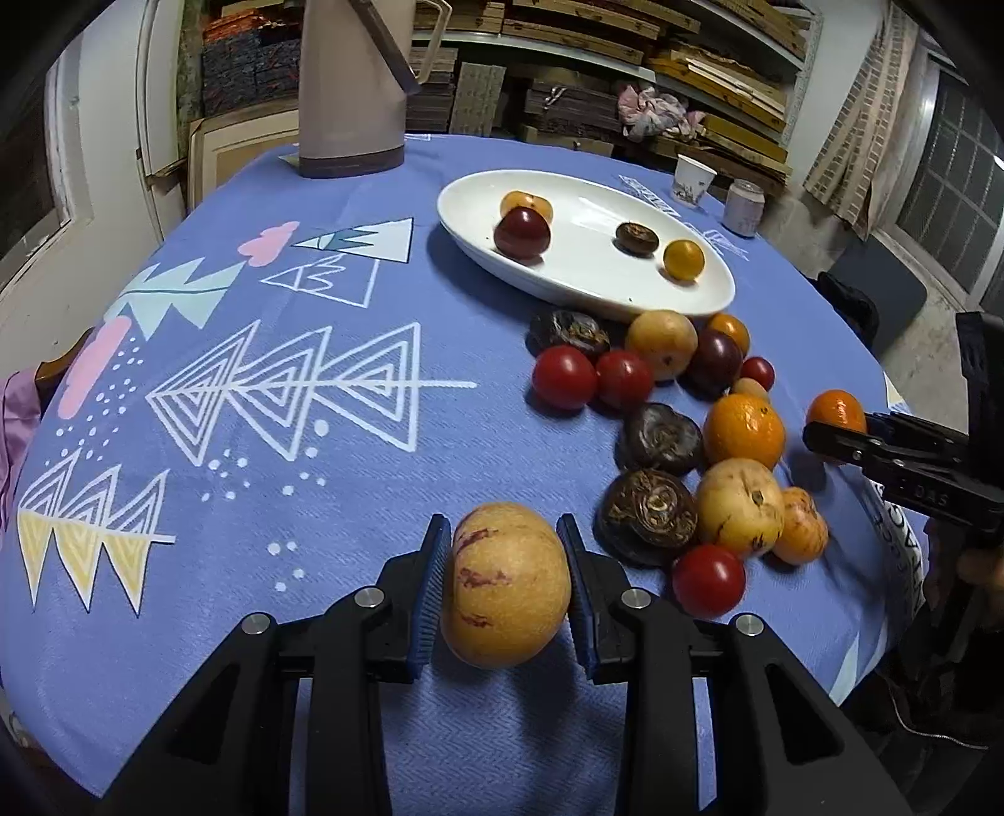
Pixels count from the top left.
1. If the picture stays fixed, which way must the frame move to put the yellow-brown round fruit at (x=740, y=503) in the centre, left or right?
right
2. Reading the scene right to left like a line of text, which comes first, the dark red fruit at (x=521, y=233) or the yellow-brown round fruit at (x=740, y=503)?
the yellow-brown round fruit
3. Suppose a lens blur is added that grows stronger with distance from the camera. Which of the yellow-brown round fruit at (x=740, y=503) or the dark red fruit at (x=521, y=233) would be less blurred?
the yellow-brown round fruit
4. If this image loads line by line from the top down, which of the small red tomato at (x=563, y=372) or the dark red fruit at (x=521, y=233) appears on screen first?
the dark red fruit
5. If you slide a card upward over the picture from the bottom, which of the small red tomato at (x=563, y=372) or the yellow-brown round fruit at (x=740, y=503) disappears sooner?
the yellow-brown round fruit
